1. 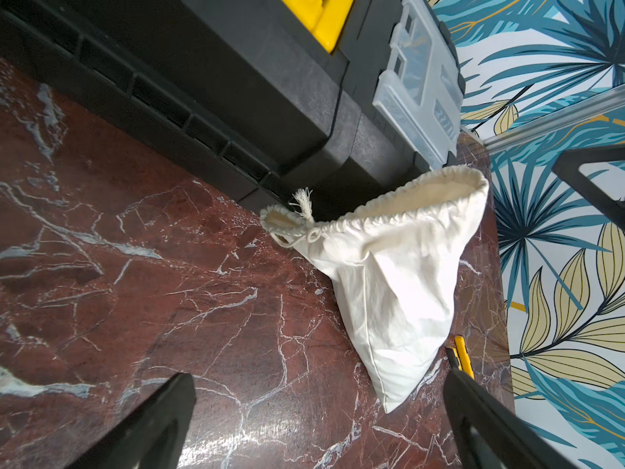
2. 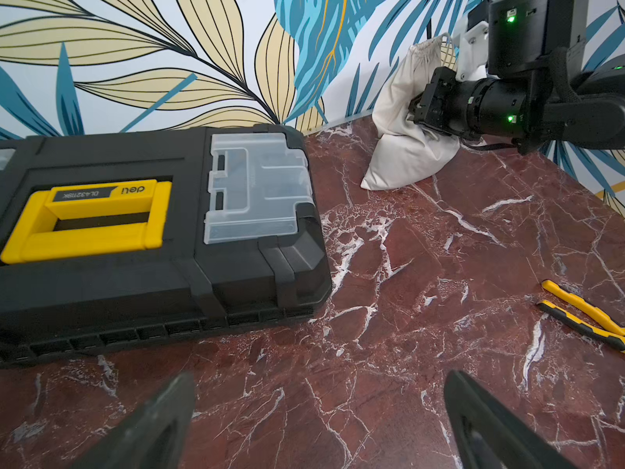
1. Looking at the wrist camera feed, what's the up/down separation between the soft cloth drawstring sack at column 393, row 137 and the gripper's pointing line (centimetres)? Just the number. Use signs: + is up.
+2.3
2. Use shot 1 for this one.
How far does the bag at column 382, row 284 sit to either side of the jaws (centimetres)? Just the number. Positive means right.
+5.6
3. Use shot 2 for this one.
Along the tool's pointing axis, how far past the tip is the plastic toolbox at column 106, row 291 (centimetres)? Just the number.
10.5
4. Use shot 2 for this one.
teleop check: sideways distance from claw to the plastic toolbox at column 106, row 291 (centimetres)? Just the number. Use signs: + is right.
-16.8
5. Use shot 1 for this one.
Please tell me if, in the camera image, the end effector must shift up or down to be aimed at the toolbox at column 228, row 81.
up
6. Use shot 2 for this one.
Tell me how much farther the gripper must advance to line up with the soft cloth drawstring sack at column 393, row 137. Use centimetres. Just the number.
39.5
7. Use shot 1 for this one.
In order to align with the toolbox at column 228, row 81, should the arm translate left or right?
left
